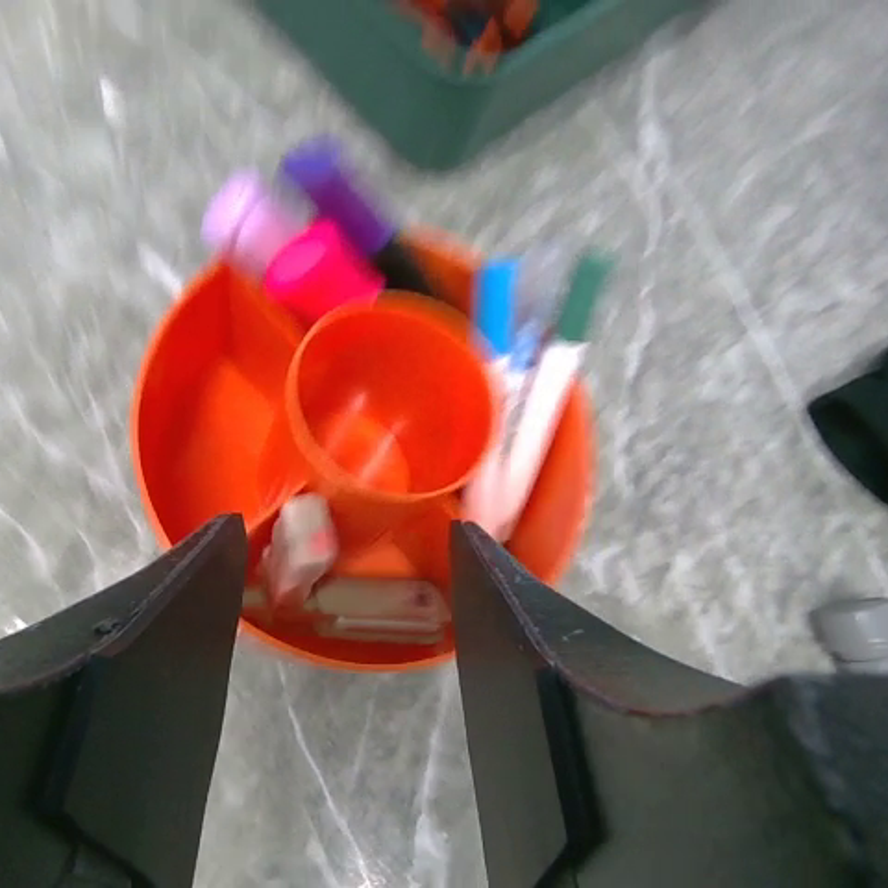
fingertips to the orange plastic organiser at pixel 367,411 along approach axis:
3.5 in
